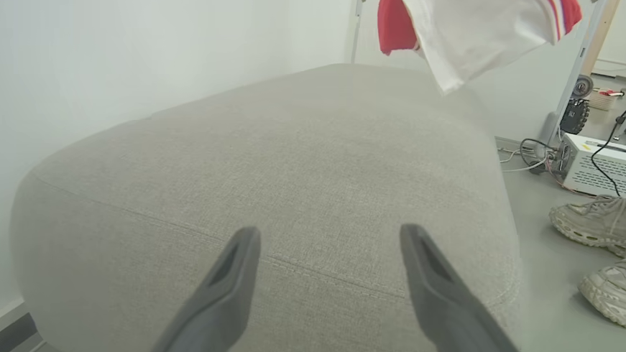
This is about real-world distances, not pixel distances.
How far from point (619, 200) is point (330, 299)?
1.00 m

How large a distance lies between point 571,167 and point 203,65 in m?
1.22

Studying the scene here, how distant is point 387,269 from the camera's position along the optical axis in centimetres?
27.4

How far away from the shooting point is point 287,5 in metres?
1.13

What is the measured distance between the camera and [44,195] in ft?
1.23

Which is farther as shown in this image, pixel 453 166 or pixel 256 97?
pixel 256 97

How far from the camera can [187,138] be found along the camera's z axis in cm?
44.0

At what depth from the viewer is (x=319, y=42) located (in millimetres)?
1439

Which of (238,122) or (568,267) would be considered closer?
(238,122)

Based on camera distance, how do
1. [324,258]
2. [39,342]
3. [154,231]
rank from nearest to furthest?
1. [324,258]
2. [154,231]
3. [39,342]

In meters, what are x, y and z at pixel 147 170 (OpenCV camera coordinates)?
(-0.172, -0.005, 0.379)

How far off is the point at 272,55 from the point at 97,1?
0.60 meters

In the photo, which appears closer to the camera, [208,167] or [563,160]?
[208,167]

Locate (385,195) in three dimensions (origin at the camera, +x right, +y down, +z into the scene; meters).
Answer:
(0.071, 0.018, 0.340)

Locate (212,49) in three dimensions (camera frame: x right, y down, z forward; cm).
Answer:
(-23.1, -29.3, 85.5)

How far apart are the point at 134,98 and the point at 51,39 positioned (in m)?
0.18

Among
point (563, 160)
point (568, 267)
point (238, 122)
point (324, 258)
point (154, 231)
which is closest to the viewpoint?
point (324, 258)

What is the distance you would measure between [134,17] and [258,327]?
1.954 feet

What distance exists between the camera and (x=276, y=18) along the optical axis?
108.1 centimetres

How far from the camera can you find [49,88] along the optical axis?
21.29 inches

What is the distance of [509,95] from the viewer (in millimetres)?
1399

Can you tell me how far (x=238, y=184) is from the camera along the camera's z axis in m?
0.35

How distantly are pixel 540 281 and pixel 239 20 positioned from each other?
96.6cm
